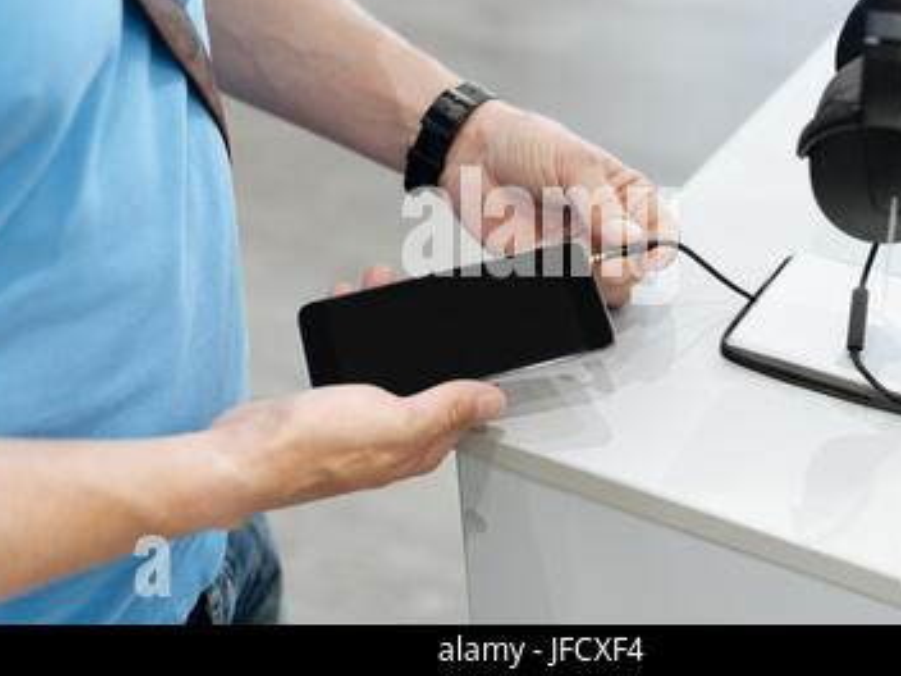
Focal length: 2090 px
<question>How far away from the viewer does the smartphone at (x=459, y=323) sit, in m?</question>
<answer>0.959 m.</answer>
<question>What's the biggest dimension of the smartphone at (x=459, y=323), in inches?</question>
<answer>5.4 in.</answer>
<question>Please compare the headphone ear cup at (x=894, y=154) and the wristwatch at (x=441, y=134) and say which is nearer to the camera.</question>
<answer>The headphone ear cup.</answer>
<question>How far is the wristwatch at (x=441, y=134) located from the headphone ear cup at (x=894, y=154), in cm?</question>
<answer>27.8 cm.</answer>
